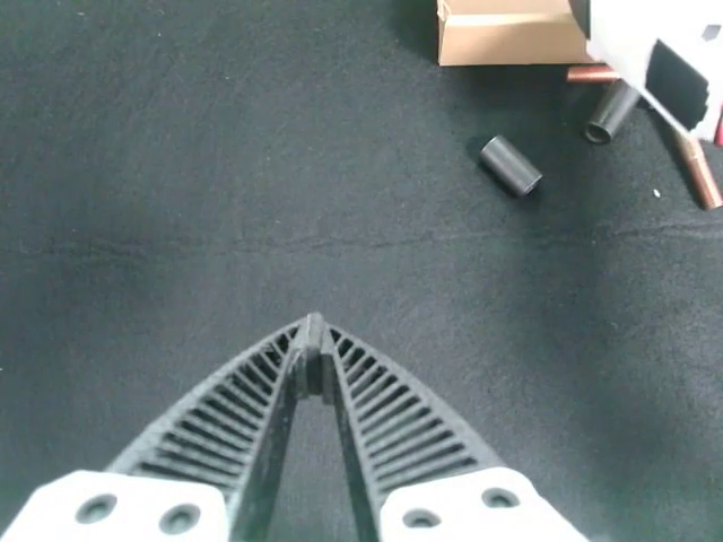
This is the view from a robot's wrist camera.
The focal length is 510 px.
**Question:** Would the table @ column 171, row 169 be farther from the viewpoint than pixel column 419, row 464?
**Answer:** Yes.

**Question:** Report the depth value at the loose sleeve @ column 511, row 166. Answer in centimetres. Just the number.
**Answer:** 28

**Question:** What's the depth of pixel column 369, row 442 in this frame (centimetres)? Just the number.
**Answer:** 9

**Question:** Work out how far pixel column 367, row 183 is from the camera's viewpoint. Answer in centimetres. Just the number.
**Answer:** 30

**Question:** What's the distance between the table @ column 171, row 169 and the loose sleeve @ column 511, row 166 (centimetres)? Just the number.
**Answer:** 20

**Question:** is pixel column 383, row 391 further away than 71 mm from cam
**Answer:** Yes.

